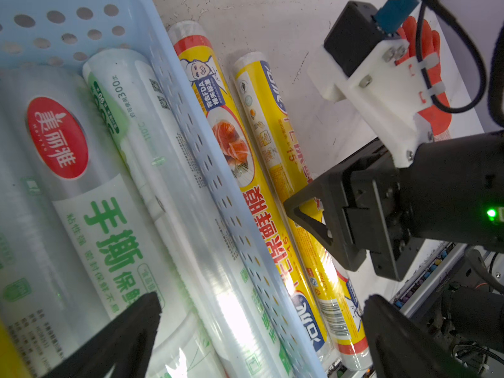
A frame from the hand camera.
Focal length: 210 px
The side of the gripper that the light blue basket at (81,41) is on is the left.
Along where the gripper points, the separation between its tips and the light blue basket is 0.11m.
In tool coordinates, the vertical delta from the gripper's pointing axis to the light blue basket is 0.11m up.
